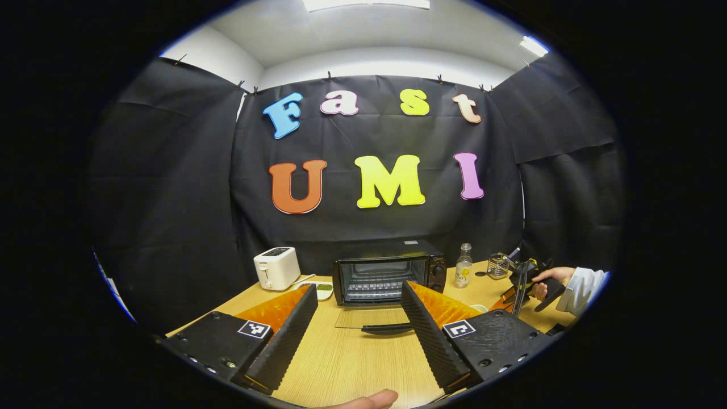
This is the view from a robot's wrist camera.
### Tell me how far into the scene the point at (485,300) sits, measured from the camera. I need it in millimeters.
416mm

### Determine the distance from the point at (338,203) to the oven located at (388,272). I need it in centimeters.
43.9cm

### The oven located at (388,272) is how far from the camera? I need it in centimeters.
67.5cm

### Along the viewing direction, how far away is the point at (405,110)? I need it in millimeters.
872mm

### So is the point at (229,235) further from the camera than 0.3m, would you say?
yep

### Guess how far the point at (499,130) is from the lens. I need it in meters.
0.775m

